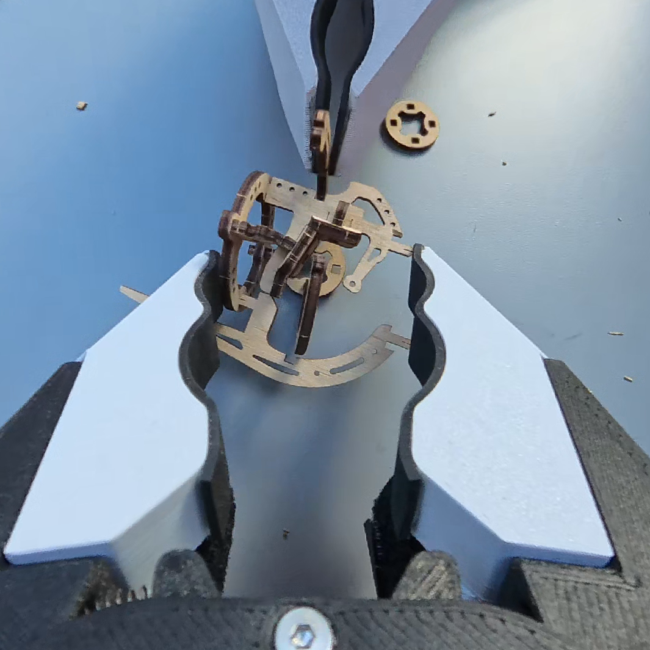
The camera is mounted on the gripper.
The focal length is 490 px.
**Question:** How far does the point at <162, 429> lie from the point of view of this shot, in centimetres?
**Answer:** 7.9 centimetres

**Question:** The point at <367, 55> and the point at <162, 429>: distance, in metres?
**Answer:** 0.108 metres

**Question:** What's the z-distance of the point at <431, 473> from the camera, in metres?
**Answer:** 0.072 metres

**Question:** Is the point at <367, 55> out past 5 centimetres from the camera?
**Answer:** Yes

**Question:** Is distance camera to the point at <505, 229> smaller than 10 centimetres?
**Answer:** No

